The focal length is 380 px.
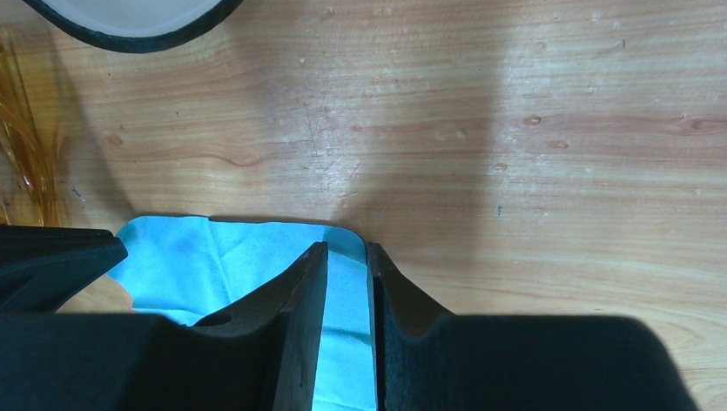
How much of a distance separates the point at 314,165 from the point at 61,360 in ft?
0.371

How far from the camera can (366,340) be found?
0.173m

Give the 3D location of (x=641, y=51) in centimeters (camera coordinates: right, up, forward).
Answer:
(7.6, 4.2, 10.2)

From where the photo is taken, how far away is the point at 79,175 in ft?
0.559

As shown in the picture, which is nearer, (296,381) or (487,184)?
(296,381)

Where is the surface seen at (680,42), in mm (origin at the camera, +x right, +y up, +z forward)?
(85, 44, 99)

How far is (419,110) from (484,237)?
0.173ft

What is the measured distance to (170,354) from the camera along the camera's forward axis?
0.037 metres

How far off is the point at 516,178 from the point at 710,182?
5.5 centimetres

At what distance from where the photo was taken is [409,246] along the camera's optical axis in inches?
5.80

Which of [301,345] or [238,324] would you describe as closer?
[238,324]

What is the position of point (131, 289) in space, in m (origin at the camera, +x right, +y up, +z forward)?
(-0.120, -0.044, 0.192)

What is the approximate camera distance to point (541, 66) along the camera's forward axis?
0.109 meters

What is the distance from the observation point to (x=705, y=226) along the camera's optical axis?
11.9cm

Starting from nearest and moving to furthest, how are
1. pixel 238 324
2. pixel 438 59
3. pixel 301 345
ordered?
pixel 238 324 < pixel 301 345 < pixel 438 59

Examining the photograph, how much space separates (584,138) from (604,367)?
0.103 meters

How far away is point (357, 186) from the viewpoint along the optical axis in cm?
14.1

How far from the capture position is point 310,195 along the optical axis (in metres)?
0.147

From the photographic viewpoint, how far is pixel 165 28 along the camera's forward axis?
0.087 metres

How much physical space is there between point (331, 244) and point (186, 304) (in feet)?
0.295

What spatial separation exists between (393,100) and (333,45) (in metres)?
0.026

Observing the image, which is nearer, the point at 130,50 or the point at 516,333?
the point at 516,333

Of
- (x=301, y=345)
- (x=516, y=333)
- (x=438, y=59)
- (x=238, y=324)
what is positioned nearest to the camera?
(x=516, y=333)
